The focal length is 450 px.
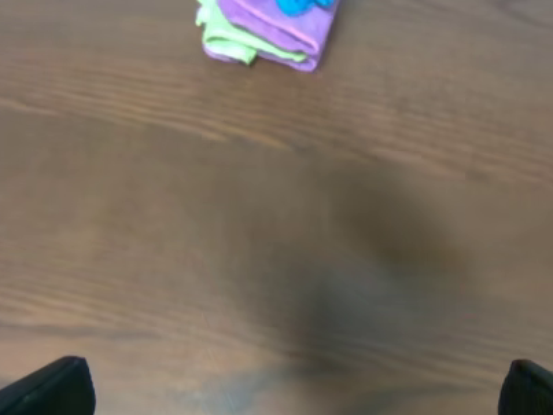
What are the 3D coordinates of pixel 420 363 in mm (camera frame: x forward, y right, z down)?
(322, 107, 116)

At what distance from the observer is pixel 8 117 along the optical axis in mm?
417

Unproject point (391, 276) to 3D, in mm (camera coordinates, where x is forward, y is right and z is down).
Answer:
(353, 93, 56)

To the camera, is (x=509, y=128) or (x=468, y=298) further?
(x=509, y=128)

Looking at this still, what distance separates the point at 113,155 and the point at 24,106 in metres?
0.105

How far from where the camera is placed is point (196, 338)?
32.9 cm

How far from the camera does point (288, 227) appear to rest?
37.1 centimetres

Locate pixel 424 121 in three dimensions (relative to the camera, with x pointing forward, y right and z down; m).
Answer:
(0.424, 0.142, -0.082)

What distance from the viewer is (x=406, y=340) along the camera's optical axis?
0.330 metres

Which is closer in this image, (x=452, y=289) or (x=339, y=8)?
(x=452, y=289)

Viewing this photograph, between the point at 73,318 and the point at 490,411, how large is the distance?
313 millimetres

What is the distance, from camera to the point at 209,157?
1.314 feet

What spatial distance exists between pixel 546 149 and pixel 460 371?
233mm

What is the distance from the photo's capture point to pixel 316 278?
13.82 inches

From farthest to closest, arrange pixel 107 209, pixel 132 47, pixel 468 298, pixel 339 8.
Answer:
1. pixel 339 8
2. pixel 132 47
3. pixel 107 209
4. pixel 468 298

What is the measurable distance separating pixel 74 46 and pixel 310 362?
15.06 inches

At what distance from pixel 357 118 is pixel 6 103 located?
0.328 metres

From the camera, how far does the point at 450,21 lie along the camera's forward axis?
0.487 metres

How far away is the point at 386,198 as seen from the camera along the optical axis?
38.5 cm

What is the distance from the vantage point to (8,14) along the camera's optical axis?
47.7 cm

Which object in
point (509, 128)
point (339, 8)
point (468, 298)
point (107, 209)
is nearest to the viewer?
point (468, 298)

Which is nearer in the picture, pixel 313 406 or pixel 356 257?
pixel 313 406

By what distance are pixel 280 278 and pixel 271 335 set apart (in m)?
0.046
